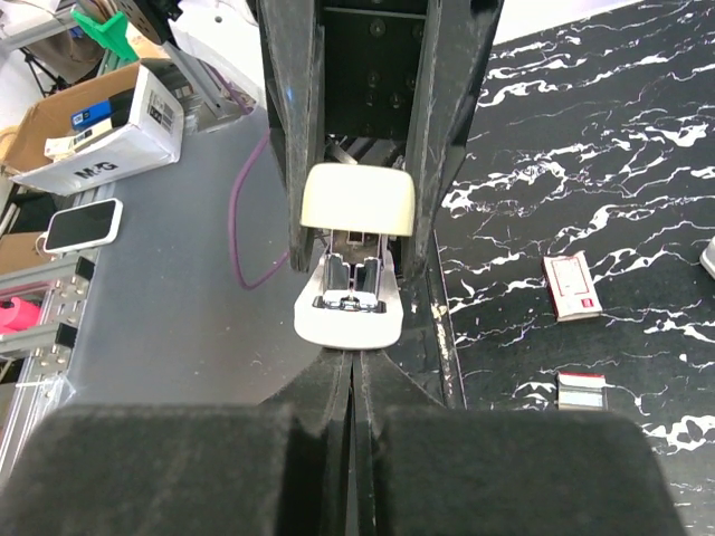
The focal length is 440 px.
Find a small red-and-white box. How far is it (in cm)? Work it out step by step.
Position in the image: (570, 279)
Endpoints: (564, 255), (580, 318)
Span in pixels = √((580 − 564)² + (318 − 255)²) = 65 px
Actual span ≈ 6.6 cm
Distance from the camera = focal length × actual span ÷ span in pixels = 440 × 6.6 ÷ 65 = 44.7 cm
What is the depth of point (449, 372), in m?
0.443
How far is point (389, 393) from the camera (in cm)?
8.4
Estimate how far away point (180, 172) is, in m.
0.711
